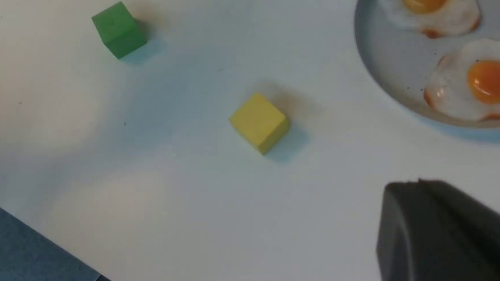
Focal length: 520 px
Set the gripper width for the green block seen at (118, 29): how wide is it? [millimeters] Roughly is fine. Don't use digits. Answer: thirty-seven millimetres
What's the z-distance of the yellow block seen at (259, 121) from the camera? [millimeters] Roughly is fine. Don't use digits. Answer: four hundred thirty millimetres
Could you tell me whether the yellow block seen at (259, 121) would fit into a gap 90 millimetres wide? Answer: yes
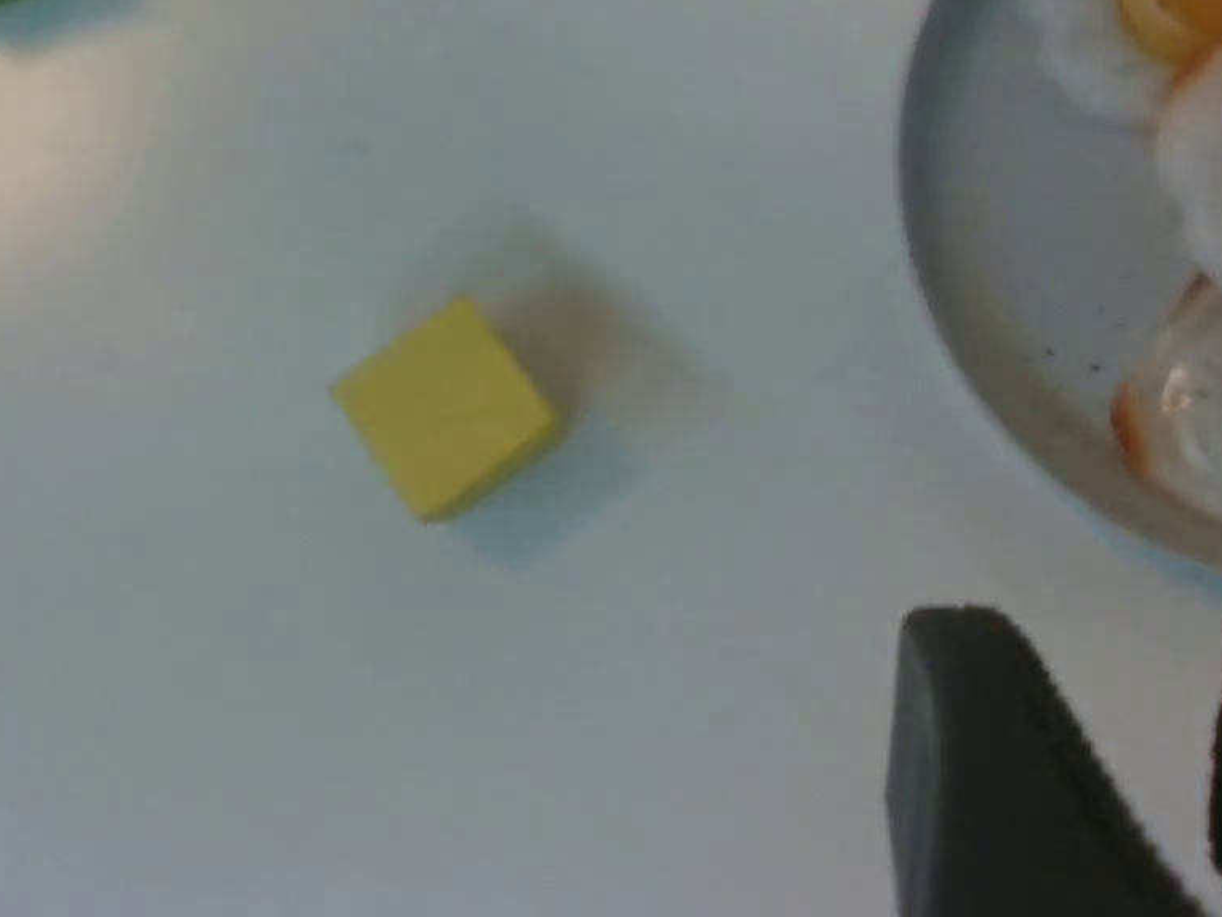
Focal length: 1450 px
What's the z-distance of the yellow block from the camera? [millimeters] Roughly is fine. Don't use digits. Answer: three hundred one millimetres
